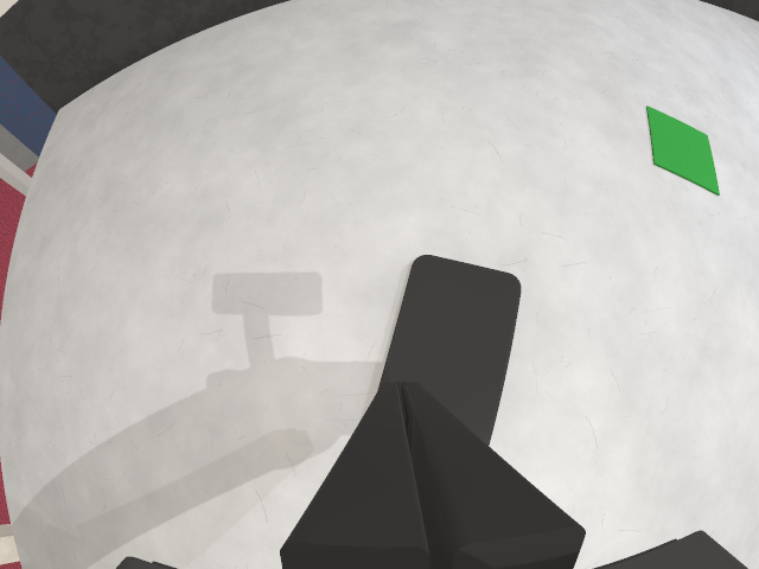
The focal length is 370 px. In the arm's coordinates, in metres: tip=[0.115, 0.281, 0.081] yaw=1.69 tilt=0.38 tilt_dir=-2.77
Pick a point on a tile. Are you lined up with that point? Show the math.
Tile: at (682, 151)
Where the gripper would land: (404, 398)
Offset right in the picture ≈ 0.283 m
Offset up in the picture ≈ 0.208 m
Picture right, in the arm's axes = (cos(yaw), sin(yaw)) = (cos(1.69), sin(1.69)) = (-0.119, 0.993)
Picture up, in the arm's axes = (-sin(yaw), cos(yaw)) = (-0.993, -0.119)
Move = offset right · picture right + offset up · picture up = 0.283 · (-0.119, 0.993) + 0.208 · (-0.993, -0.119) = (-0.240, 0.256) m
Goal = tip + move = (0.115, 0.281) + (-0.240, 0.256) = (-0.125, 0.537) m
Length of the move = √((-0.240)² + 0.256²) = 0.351 m
Lined up (within 0.02 m)? 0.351 ≥ 0.02, so no
